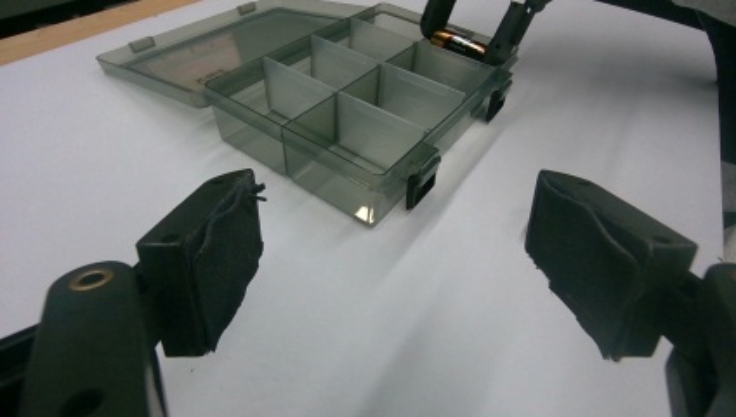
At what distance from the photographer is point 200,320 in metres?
0.073

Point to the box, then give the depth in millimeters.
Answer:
(348, 131), 244 millimeters

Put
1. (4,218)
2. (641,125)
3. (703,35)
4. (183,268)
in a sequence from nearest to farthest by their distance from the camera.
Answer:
(183,268)
(4,218)
(641,125)
(703,35)

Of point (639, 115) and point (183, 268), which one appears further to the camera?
point (639, 115)

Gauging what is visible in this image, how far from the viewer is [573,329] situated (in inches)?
7.10

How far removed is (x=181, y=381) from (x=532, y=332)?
0.510 ft

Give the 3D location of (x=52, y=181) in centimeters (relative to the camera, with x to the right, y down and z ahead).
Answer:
(-18.5, -1.6, 21.9)

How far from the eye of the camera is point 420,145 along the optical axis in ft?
0.653

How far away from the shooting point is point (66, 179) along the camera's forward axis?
0.727ft

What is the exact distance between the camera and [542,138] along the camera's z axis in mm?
287

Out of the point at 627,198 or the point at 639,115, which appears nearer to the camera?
the point at 627,198

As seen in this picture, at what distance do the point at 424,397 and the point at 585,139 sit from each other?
23.8cm

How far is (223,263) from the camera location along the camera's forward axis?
0.081 m

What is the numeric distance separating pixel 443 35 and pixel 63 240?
275 millimetres

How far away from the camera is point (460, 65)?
0.908 feet

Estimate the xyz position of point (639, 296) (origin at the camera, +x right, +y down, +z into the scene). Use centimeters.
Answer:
(5.2, 1.7, 7.2)

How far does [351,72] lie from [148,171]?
152mm

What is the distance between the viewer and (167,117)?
10.63 inches
